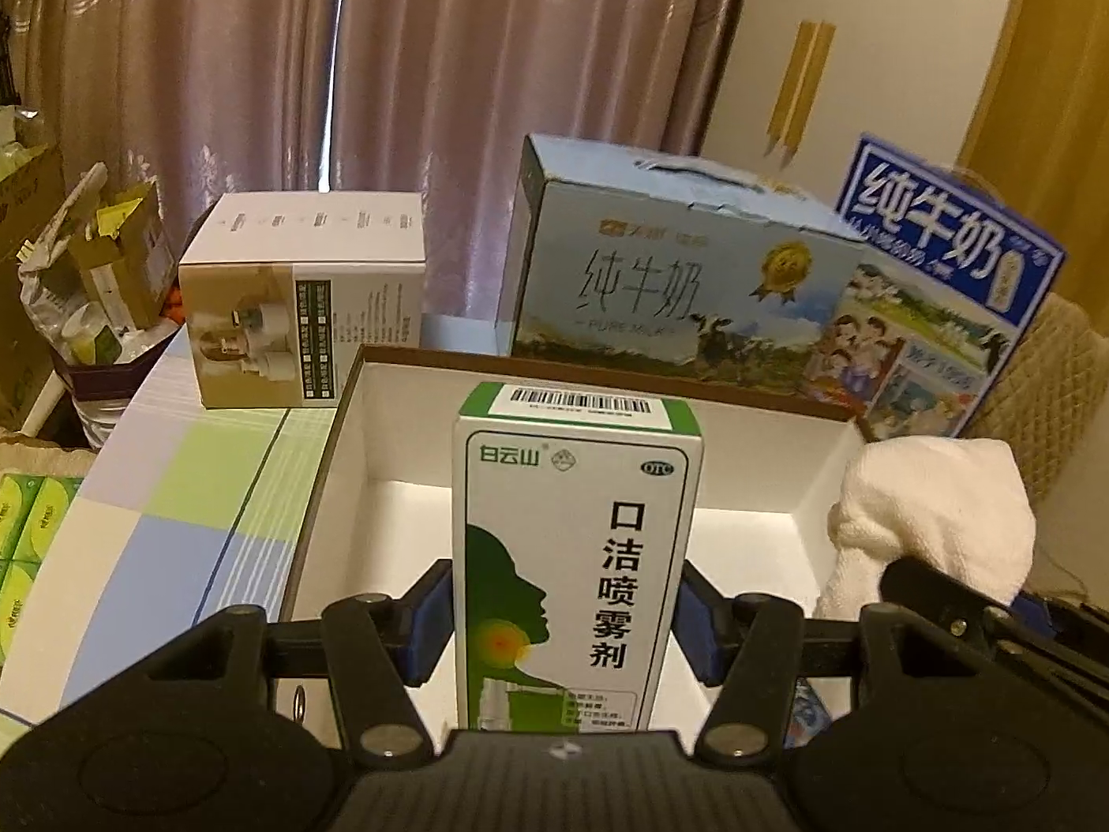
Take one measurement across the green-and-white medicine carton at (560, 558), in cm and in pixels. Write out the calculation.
True span ≈ 5.2 cm
Edges: (454, 553), (681, 565)
Span in pixels = √((681 - 454)² + (565 - 553)²) = 227 px
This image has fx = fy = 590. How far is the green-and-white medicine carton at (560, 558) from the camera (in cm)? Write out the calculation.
Distance = focal length · true span / span in pixels = 590 · 5.2 / 227 = 13.5 cm
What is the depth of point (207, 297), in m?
0.35
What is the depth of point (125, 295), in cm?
71.2
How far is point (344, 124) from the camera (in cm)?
110.1
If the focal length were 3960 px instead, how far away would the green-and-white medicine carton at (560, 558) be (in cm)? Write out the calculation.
Distance = focal length · true span / span in pixels = 3960 · 5.2 / 227 = 90.7 cm
